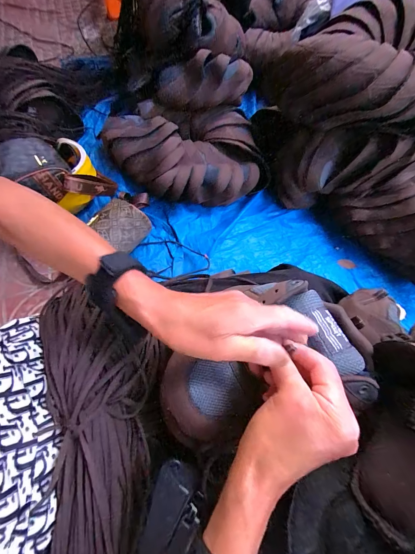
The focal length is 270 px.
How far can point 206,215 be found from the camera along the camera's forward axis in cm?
81.2

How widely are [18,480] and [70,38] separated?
1565 millimetres

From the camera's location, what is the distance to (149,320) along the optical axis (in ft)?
0.712

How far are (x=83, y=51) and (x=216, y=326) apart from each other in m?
1.509

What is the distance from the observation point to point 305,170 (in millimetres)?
738

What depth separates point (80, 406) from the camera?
0.888ft

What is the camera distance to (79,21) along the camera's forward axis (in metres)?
0.973

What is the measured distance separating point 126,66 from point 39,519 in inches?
42.05

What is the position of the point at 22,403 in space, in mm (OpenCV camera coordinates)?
(-166, 111, 239)

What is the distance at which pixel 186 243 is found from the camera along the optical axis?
77.4 centimetres

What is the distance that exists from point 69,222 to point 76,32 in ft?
4.467

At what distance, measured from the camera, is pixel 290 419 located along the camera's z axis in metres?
0.199

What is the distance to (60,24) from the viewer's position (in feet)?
3.471

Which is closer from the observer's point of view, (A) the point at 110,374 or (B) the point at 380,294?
(A) the point at 110,374

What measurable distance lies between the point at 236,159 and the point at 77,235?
64.4 centimetres

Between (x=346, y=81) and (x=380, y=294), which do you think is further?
(x=346, y=81)

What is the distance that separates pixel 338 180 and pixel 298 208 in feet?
0.431

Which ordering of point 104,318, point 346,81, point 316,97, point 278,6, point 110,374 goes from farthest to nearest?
point 278,6 > point 316,97 > point 346,81 > point 104,318 > point 110,374

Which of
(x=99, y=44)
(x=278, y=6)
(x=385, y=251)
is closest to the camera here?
(x=385, y=251)

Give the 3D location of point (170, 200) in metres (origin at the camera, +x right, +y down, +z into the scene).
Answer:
(-0.115, -0.236, 0.779)

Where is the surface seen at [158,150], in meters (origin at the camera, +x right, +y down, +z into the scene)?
(-0.144, -0.365, 0.720)

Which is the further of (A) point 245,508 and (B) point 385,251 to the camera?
(B) point 385,251

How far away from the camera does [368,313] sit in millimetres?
442
